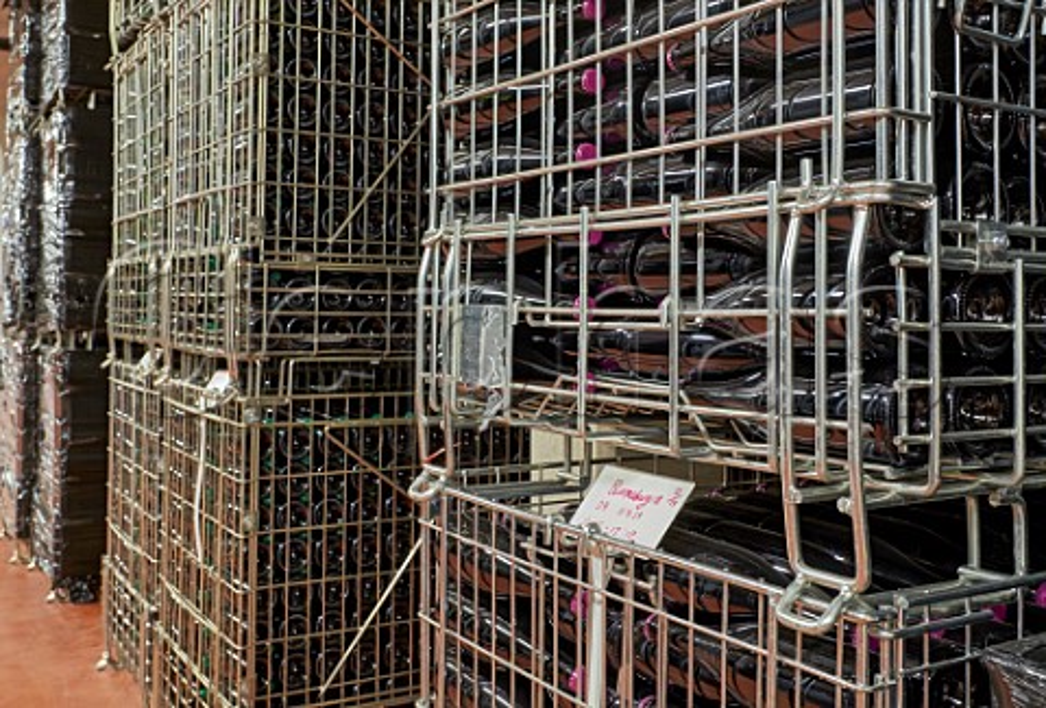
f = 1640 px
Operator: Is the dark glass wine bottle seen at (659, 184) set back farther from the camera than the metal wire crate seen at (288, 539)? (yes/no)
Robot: No
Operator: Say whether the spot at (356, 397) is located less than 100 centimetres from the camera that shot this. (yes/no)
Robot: No
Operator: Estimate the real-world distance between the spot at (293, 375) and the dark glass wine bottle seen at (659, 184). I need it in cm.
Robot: 155.1 centimetres
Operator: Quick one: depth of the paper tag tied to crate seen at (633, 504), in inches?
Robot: 89.4 inches
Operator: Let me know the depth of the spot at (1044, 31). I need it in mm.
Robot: 2057 millimetres
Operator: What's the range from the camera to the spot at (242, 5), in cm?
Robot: 350.1 centimetres
